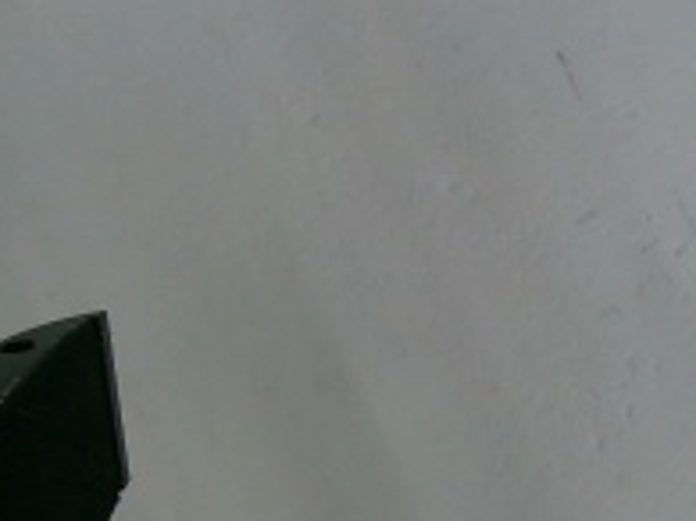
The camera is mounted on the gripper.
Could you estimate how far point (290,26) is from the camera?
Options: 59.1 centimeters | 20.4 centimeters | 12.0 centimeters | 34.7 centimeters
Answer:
20.4 centimeters
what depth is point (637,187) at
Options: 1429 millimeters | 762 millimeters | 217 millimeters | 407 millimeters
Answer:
217 millimeters
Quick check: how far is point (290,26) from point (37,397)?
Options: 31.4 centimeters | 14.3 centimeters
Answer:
14.3 centimeters
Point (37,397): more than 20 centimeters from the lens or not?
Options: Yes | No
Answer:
No
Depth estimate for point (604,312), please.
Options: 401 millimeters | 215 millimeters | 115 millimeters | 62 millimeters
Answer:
215 millimeters
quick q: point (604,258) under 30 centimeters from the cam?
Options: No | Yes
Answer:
Yes
